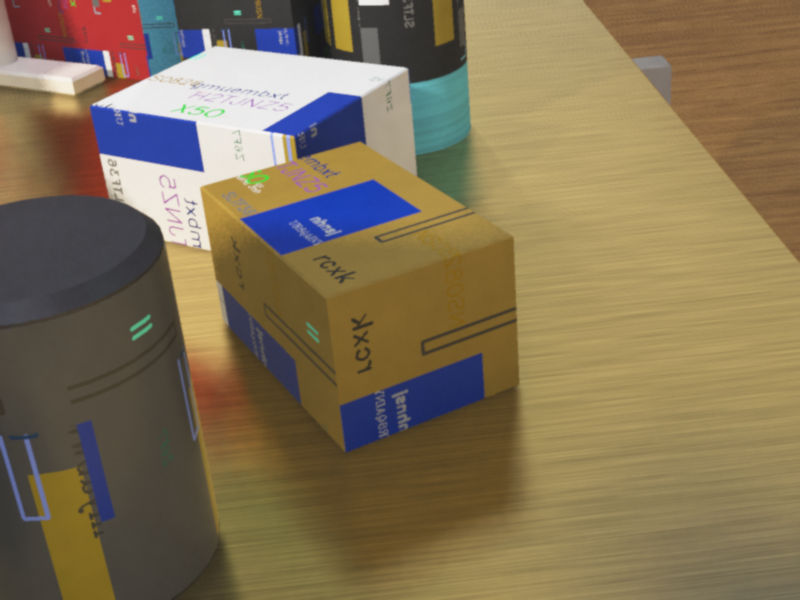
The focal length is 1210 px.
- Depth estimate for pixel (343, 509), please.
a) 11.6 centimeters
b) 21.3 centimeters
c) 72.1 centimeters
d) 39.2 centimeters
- d)
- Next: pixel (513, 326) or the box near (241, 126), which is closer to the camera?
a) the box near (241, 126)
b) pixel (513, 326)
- b)
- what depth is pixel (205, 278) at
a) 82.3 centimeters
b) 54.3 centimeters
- b)
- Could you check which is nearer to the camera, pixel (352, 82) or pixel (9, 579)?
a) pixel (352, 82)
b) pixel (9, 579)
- b)
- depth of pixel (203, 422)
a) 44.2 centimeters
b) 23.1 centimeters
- a)
